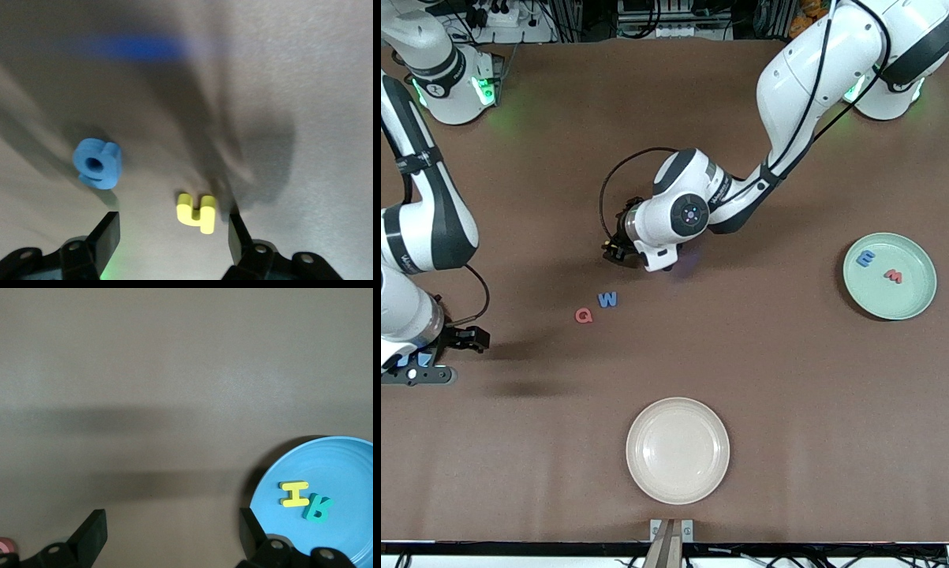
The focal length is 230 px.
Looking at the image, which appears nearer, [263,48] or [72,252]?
[263,48]

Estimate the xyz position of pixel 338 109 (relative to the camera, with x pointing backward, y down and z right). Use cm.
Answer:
(-8.8, -1.2, 5.9)

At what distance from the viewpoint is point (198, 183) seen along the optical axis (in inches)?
5.08

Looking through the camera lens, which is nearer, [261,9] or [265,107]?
[261,9]

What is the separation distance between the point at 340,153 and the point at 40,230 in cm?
23.7

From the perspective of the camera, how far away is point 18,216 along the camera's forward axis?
0.187m

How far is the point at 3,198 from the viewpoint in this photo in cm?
17.0

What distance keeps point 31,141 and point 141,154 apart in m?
0.062

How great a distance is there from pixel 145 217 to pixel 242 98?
11.4 centimetres

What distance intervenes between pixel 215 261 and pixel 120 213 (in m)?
0.097

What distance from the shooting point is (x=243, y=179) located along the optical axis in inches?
4.77

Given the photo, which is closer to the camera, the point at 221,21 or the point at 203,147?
the point at 221,21

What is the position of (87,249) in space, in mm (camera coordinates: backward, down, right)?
(-107, 52, -47)

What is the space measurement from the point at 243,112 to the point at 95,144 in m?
0.074

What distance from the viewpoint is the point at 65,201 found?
0.161 meters

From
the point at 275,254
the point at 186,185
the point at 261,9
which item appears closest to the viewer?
the point at 261,9

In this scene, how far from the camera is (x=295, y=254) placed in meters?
0.104

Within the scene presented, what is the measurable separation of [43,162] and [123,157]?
0.053 metres

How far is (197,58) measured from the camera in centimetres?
8.2

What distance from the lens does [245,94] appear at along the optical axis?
8.8 cm

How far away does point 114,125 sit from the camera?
108mm

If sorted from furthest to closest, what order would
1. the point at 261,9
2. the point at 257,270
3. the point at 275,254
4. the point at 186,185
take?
the point at 186,185, the point at 275,254, the point at 257,270, the point at 261,9

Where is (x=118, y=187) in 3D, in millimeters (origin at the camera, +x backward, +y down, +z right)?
(-141, 30, -42)
